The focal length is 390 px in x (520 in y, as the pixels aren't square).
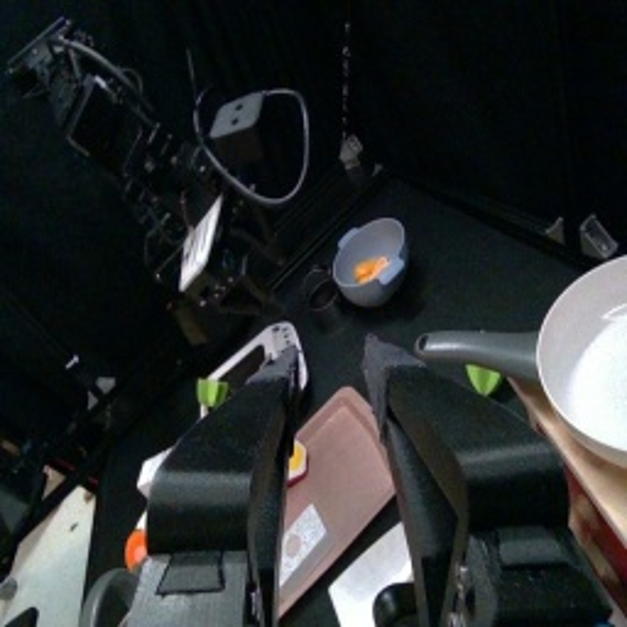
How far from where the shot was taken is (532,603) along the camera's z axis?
6.3 cm

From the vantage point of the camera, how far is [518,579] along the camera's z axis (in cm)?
6.6

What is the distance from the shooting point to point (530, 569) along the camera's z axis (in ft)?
0.221

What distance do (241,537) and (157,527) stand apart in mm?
15

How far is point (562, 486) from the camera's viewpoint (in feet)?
0.232

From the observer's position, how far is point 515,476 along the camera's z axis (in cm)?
7.2

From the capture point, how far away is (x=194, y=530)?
0.071 metres

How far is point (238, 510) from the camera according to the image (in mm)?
71

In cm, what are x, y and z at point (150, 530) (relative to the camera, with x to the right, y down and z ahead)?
(-3.0, 3.0, 7.0)

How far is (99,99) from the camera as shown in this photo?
1.246 feet

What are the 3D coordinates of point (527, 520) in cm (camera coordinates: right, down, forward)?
(3.9, 2.9, 7.0)

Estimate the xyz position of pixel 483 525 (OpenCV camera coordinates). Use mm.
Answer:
(31, 30, 71)

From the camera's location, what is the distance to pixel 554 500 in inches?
2.76
